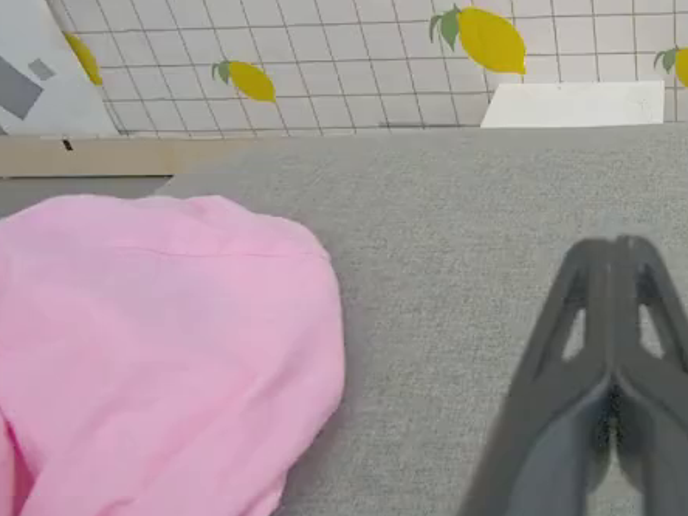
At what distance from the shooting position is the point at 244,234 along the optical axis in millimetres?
358

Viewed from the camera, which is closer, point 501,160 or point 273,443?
point 273,443

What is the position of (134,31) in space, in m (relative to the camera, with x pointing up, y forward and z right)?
(0.305, 1.120, -0.272)

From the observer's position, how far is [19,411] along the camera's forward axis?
0.289 metres

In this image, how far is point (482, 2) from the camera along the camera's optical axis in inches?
36.13

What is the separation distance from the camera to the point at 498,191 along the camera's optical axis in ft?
1.332

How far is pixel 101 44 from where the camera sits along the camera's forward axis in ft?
3.779

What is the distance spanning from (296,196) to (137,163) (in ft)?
2.863

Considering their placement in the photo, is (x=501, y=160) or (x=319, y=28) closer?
(x=501, y=160)

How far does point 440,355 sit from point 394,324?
3.1cm

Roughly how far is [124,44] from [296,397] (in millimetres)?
962

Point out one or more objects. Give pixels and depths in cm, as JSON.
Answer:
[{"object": "garment", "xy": [73, 422], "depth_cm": 28.2}]

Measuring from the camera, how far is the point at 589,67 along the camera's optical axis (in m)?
0.920

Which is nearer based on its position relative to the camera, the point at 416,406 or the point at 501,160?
the point at 416,406

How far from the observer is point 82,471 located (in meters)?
0.272

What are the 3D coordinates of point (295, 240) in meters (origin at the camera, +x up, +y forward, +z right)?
(0.009, 0.364, -0.021)

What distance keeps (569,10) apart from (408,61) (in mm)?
227

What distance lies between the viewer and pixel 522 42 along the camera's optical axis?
36.68 inches
